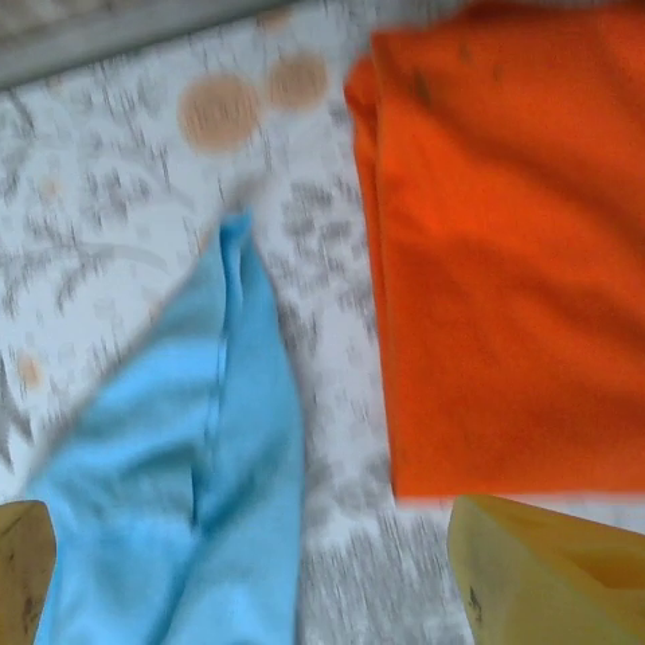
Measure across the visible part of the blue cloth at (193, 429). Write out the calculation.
Actual size ≈ 11.6 cm
Edge pixels: (74, 429), (301, 429)
Size in the image = 301 - 74 = 227 px
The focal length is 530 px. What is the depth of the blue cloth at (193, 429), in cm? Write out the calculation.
Distance = focal length × actual size / size in the image = 530 × 11.6 / 227 = 27.1 cm
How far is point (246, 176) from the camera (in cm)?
25.5
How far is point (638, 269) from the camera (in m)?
0.210
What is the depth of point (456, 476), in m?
0.221
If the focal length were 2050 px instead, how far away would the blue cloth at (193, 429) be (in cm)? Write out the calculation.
Distance = focal length × actual size / size in the image = 2050 × 11.6 / 227 = 104.8 cm
